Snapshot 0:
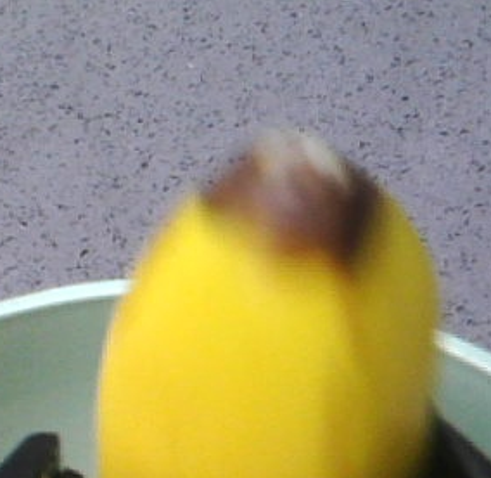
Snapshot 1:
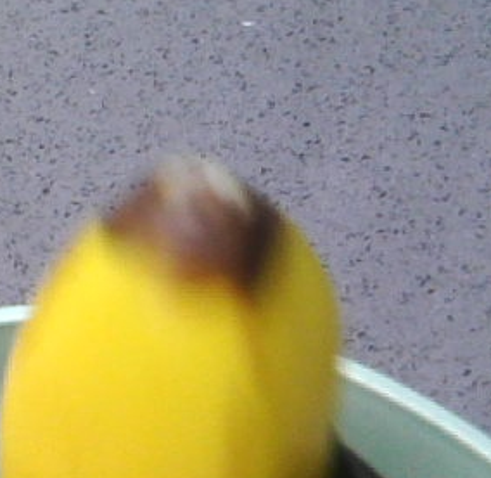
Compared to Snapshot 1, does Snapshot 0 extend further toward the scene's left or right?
Left
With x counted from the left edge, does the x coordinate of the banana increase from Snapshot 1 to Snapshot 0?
Yes
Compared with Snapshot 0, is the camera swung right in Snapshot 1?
Yes
